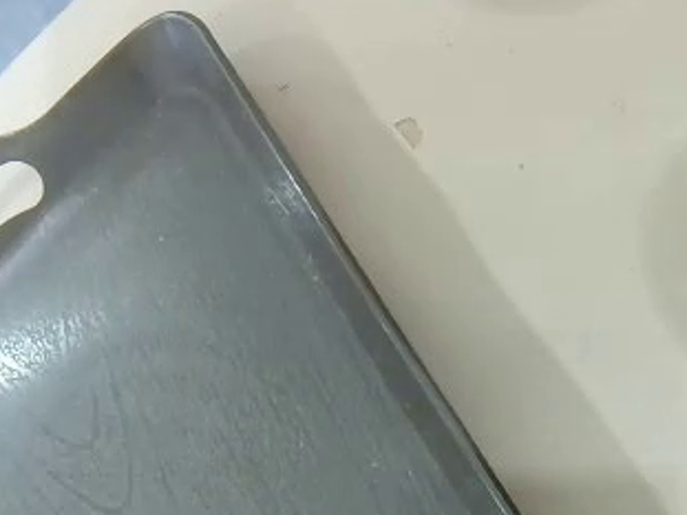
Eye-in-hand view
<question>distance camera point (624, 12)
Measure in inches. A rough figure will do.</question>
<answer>10</answer>
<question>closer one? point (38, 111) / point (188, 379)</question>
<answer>point (188, 379)</answer>
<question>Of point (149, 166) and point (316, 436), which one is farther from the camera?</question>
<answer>point (149, 166)</answer>
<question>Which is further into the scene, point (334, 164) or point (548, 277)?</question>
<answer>point (334, 164)</answer>
